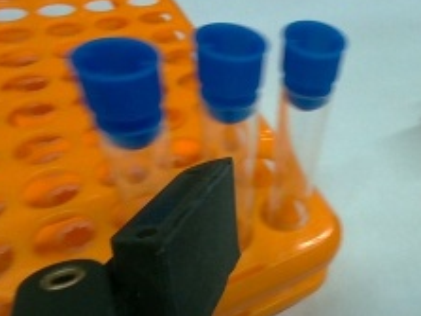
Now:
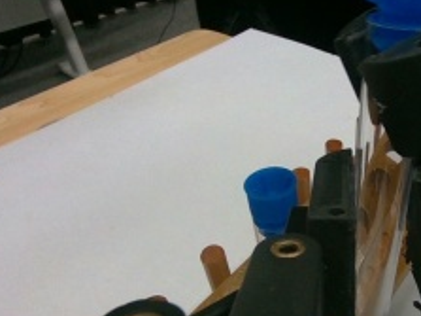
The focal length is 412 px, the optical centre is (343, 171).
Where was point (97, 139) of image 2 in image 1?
out of view
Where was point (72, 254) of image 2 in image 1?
[389, 32]
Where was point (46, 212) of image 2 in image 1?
[366, 7]
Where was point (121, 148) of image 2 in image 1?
out of view
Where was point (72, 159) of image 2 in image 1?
out of view
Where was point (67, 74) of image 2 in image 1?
out of view
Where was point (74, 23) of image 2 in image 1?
out of view
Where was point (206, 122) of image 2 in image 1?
out of view
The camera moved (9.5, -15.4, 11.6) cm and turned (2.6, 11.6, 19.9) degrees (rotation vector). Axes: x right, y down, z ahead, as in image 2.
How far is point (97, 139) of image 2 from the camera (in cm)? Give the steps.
Match in image 1: out of view, so can't triangulate
Estimated depth ≈ 34.4 cm
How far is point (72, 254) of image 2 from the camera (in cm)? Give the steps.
Match in image 1: (389, 32)
Lens distortion: small
Corrected for the turn = (389, 32) rotated by (-2.6, -11.6, -19.9) degrees = (260, 58)
Disparity in y = 58 − 254 = -196 px
Pixels from centre = 58 − 171 = -113 px
Depth = (focal length × move down − pixels from centre × move ahead) / disparity = (412 × (-15.4) − (-113) × 11.6) / (-196) = (-6344.8 − (-1310.8)) / (-196) = -5034 / (-196) = 25.7 cm
